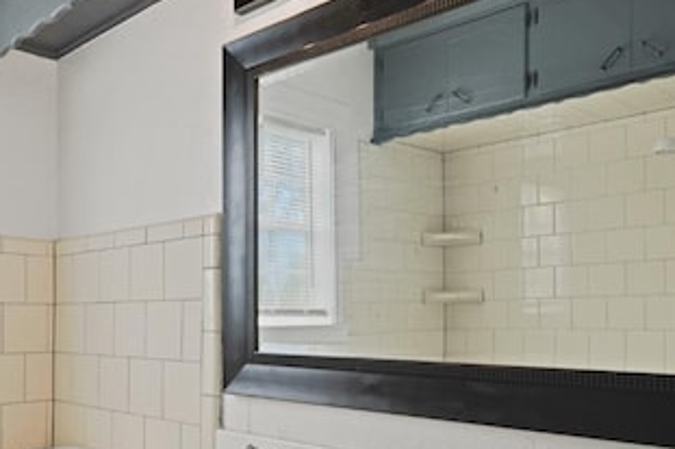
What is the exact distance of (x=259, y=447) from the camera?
165 centimetres

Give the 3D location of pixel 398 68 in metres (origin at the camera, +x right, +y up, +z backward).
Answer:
(0.11, 0.31, -1.59)

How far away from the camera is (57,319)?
2.31 m

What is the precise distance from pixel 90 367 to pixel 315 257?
3.03ft

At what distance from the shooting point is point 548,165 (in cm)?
137

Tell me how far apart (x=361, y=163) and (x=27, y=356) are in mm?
1306

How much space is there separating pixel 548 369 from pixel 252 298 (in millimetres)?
709

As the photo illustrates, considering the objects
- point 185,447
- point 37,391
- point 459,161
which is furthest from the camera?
point 37,391

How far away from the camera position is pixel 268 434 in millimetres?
1690

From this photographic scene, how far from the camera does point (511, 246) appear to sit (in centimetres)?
140

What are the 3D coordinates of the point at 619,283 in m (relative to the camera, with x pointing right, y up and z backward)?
(0.43, -0.10, -1.26)

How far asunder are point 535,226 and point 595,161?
5.6 inches

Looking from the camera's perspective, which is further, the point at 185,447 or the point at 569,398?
the point at 185,447

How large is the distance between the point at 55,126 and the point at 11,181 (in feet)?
0.85

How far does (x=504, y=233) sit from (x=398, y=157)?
0.99 feet

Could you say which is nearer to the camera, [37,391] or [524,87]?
[524,87]

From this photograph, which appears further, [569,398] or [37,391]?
[37,391]

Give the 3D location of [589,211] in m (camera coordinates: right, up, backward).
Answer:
(0.40, 0.01, -1.30)

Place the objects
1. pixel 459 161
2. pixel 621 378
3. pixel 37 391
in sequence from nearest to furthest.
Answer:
1. pixel 621 378
2. pixel 459 161
3. pixel 37 391

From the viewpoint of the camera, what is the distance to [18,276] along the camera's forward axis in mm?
2230

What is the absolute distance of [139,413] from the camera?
1.99 m

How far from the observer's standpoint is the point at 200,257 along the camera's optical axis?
6.22 ft

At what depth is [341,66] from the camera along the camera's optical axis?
1.68 meters
